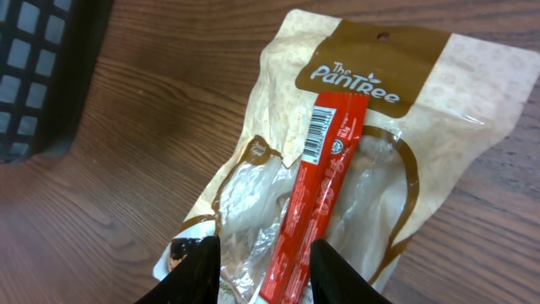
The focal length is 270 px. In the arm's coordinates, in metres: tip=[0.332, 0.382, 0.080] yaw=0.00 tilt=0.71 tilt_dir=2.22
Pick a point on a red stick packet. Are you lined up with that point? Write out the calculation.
Red stick packet: pixel (338, 108)
Spot straight below the gripper: (316, 228)
Offset right in the picture ≈ 0.012 m
Offset up in the picture ≈ 0.064 m
Picture right, in the arm's axes = (cos(yaw), sin(yaw)) = (cos(0.00), sin(0.00)) = (1.000, 0.000)
Picture up, in the arm's axes = (-sin(yaw), cos(yaw)) = (0.000, 1.000)
Move = offset right * picture right + offset up * picture up = 0.012 * (1.000, 0.000) + 0.064 * (0.000, 1.000) = (0.012, 0.064) m
Target = tip + move = (0.332, 0.382) + (0.012, 0.064) = (0.344, 0.446) m
Length of the move = sqrt(0.012^2 + 0.064^2) = 0.065 m
Lined up (within 0.02 m)? 0.065 >= 0.02, so no
